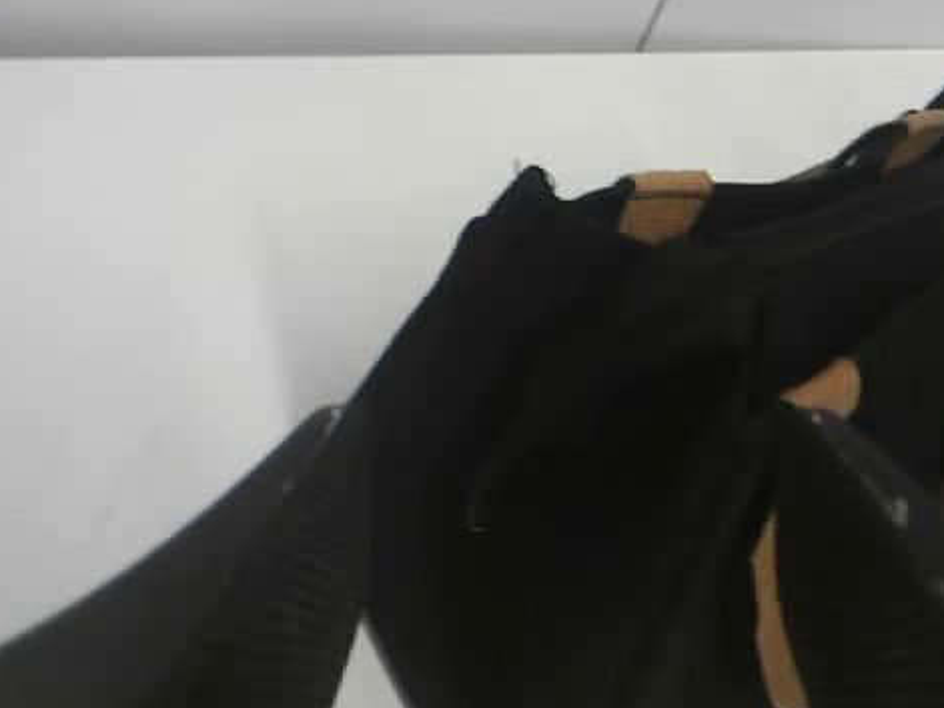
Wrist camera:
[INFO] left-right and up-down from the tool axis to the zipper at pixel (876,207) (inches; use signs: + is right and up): 3.4, -0.8
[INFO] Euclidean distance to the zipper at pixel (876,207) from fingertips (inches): 7.1
